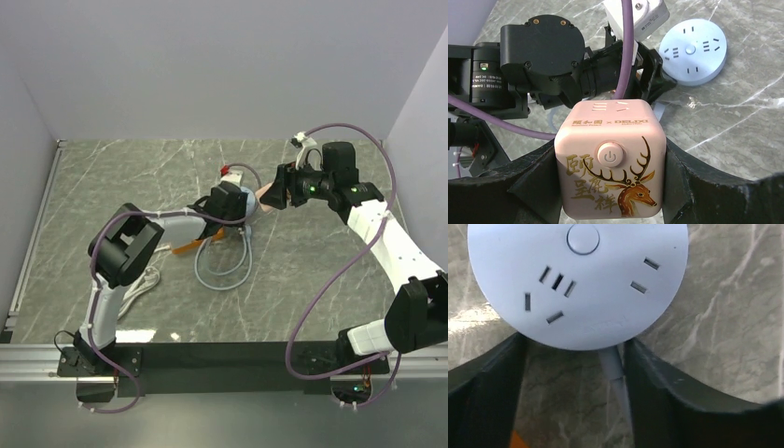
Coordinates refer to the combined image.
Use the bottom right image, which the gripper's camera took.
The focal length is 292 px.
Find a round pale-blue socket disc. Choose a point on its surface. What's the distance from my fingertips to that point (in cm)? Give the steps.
Where the fingertips would meet: at (575, 340), depth: about 14.9 cm
Round pale-blue socket disc: at (576, 237), depth: about 11.4 cm
Ahead = object depth - fingertip depth = 11.4 - 14.9 = -3.5 cm
Right of the fingertips: about 0.2 cm
Down from the fingertips: about -4.4 cm
Straight-line distance = sqrt(ahead^2 + right^2 + down^2) = sqrt((-3.5)^2 + 0.2^2 + (-4.4)^2) = 5.6 cm
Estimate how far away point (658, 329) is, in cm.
16.4
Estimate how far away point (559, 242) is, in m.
0.115
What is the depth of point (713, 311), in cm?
16.8
